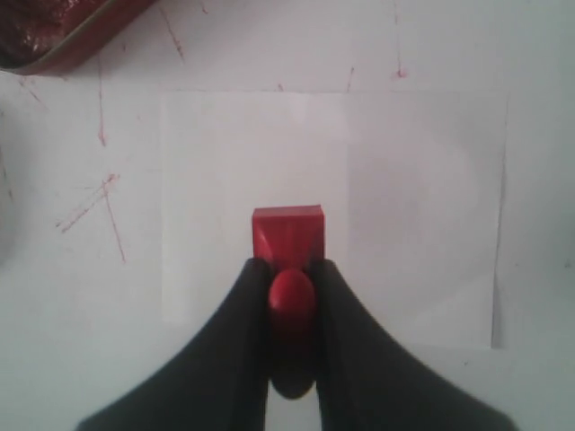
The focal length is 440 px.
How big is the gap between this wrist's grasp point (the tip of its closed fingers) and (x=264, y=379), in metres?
0.019

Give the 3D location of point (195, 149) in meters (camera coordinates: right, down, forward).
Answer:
(-0.039, -0.021, 0.192)

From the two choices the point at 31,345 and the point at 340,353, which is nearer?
the point at 340,353

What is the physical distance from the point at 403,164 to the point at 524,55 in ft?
0.200

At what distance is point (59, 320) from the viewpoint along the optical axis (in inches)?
8.14

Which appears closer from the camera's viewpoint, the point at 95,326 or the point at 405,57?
the point at 405,57

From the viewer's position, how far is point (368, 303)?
0.188m

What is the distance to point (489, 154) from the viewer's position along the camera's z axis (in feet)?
0.580

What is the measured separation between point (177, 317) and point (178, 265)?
24 millimetres

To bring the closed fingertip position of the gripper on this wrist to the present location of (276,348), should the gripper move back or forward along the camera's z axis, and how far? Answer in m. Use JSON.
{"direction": "back", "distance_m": 0.020}

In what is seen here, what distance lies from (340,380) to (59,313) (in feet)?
0.586

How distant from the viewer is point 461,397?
6.5 cm

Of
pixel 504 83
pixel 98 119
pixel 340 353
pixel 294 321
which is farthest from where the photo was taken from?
pixel 98 119

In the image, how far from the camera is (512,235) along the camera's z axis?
178mm

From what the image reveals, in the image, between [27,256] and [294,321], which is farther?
[27,256]

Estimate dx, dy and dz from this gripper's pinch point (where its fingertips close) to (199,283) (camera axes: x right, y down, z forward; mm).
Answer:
(-40, 4, 76)

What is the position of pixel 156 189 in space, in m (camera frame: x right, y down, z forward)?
(-0.057, -0.004, 0.195)

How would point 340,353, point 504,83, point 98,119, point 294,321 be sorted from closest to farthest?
point 340,353
point 294,321
point 504,83
point 98,119

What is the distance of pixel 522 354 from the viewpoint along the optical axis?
0.596ft

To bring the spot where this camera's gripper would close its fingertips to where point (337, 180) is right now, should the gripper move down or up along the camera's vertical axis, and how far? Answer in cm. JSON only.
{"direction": "up", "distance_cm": 4.1}

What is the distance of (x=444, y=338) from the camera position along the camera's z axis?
0.185 meters

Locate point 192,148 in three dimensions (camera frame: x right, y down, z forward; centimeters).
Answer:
(-4.1, -2.1, 19.2)

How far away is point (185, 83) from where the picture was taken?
0.190 meters

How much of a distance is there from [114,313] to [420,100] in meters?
0.162

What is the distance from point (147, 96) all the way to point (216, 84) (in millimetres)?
31

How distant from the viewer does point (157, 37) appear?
190 mm

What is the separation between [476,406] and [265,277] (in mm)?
57
